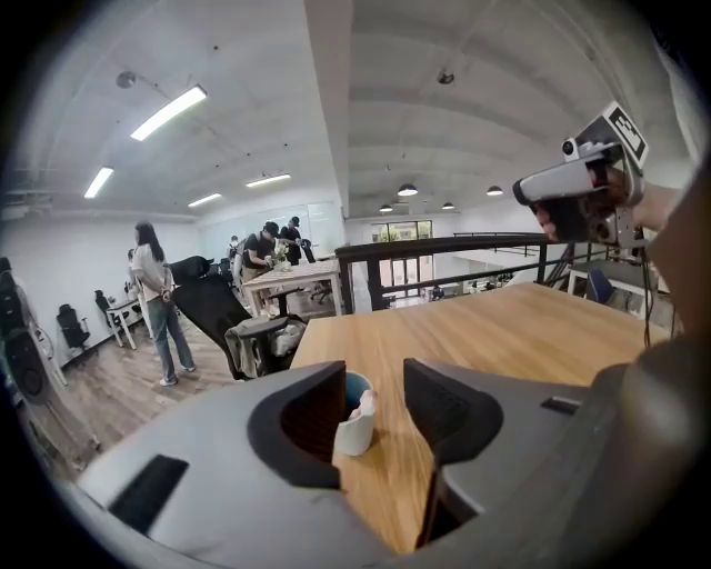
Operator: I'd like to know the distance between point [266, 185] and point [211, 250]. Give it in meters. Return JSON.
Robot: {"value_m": 2.71}
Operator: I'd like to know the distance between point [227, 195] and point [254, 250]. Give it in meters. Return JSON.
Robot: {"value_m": 3.95}
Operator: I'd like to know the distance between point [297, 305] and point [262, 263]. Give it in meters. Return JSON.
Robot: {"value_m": 1.03}
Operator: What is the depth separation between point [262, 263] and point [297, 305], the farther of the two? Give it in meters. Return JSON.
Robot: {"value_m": 0.70}
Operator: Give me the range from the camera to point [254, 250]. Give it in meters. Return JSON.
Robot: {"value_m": 2.23}
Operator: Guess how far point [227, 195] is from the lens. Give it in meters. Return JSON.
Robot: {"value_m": 4.06}
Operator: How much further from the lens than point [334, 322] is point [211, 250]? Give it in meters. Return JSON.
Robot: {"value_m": 3.61}
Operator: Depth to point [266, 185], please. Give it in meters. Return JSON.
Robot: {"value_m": 4.24}
